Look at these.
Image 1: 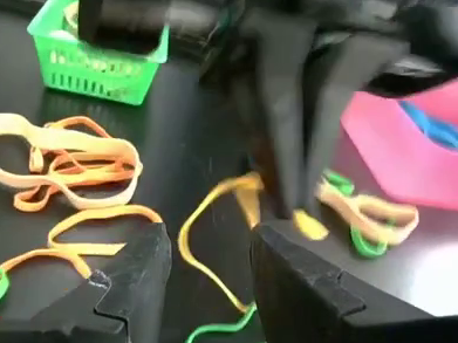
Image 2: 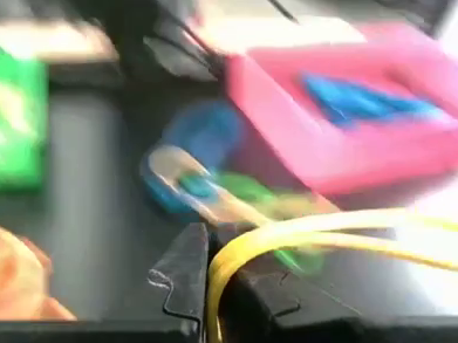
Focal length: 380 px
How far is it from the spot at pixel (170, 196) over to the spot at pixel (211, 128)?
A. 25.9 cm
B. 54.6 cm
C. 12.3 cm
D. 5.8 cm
C. 12.3 cm
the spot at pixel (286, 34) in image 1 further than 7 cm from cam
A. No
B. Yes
B. Yes
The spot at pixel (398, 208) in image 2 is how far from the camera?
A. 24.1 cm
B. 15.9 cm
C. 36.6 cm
C. 36.6 cm
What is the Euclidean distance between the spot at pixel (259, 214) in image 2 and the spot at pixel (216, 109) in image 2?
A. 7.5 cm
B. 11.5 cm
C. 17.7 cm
C. 17.7 cm
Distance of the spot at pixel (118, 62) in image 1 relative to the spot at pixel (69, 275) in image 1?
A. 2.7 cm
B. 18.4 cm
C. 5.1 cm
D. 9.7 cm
B. 18.4 cm
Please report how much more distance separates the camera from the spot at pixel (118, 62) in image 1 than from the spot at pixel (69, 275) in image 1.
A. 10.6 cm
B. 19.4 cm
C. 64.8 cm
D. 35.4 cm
A. 10.6 cm
